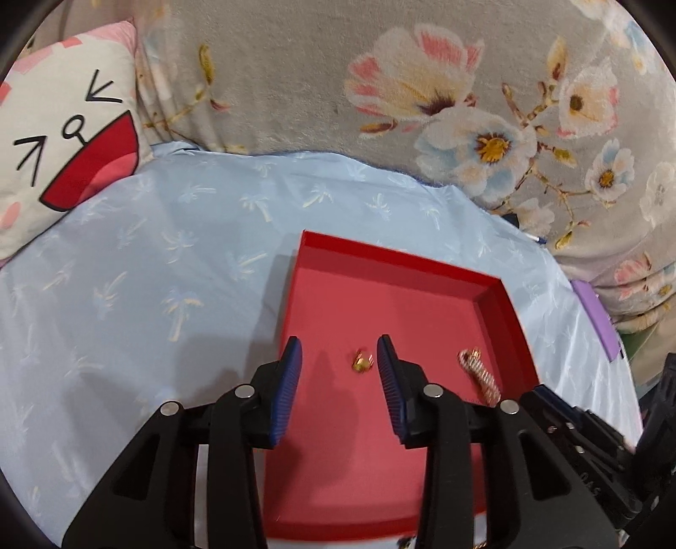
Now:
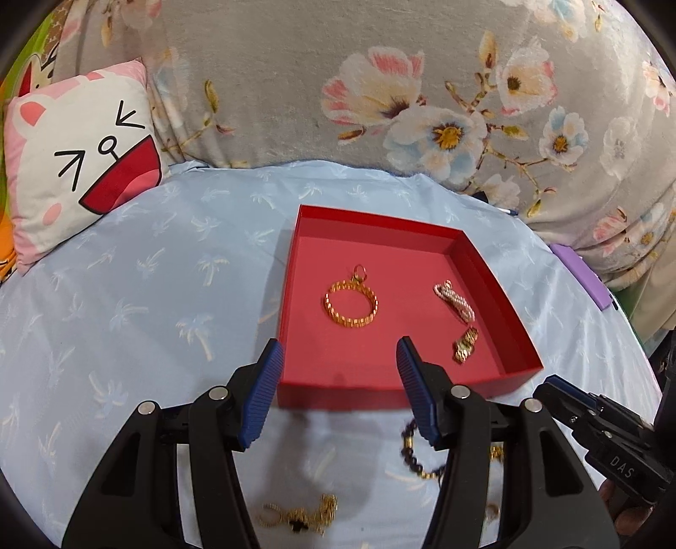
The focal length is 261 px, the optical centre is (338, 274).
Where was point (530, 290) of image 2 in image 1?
[552, 346]
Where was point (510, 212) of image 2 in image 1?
[538, 240]
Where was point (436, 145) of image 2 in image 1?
[476, 156]
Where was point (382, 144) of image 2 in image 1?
[414, 144]
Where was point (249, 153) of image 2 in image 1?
[247, 137]
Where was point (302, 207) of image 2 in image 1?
[307, 233]
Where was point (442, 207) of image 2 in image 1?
[475, 235]
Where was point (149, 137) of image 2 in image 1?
[127, 114]
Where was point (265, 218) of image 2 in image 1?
[255, 235]
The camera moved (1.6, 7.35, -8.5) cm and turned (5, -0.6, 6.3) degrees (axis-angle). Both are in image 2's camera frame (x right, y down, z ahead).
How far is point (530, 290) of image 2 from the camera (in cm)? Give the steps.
Same point in image 1: (552, 346)
Lens distortion: too large to triangulate
Depth ≈ 36.9 cm
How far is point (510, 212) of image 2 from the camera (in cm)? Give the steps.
Same point in image 1: (538, 240)
Lens distortion: too large to triangulate
Depth ≈ 56.8 cm
